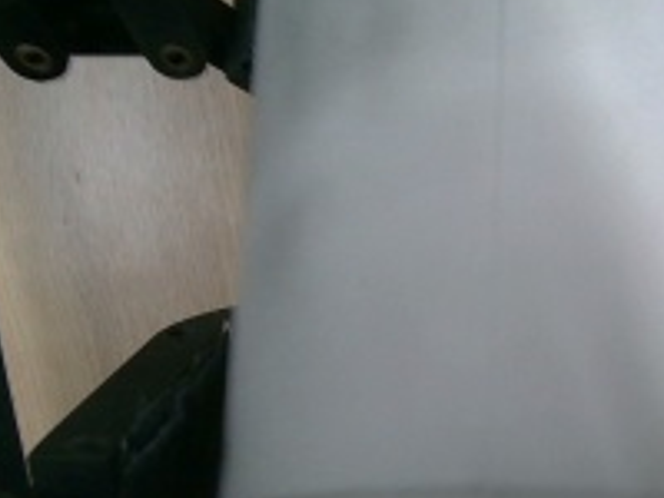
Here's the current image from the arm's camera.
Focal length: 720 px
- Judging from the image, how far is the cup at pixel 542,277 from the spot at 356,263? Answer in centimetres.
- 1.6 centimetres
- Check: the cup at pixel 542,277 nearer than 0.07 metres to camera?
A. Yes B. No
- A
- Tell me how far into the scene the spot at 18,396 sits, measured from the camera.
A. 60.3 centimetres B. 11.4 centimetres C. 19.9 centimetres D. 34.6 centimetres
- C
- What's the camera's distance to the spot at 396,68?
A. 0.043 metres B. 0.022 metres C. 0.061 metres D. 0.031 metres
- C
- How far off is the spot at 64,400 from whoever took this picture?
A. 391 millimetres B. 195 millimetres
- B
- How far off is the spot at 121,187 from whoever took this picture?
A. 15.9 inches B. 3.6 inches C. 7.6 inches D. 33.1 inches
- C
